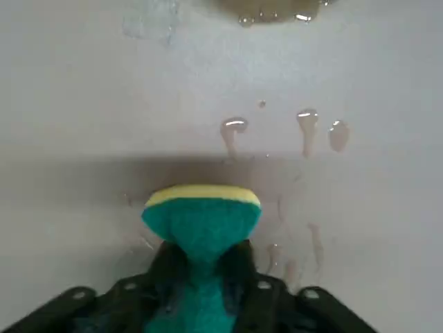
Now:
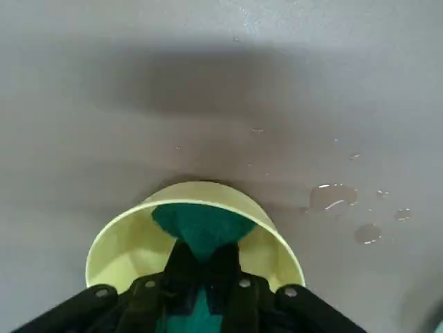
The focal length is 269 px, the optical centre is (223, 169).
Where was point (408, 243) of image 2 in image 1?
out of view
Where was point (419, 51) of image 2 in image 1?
out of view
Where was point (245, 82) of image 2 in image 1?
out of view
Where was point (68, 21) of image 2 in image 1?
out of view
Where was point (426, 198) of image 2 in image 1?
out of view
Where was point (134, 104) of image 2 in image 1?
out of view
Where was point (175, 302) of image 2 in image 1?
on the gripper
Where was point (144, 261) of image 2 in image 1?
out of view
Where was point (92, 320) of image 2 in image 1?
on the gripper
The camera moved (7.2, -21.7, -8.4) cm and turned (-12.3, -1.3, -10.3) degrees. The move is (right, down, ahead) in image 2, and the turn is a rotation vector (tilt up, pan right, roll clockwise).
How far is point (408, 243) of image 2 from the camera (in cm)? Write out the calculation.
In image 1: out of view, so can't triangulate
Depth ≈ 17.9 cm
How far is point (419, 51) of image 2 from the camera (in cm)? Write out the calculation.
In image 1: out of view, so can't triangulate
Depth ≈ 13.5 cm
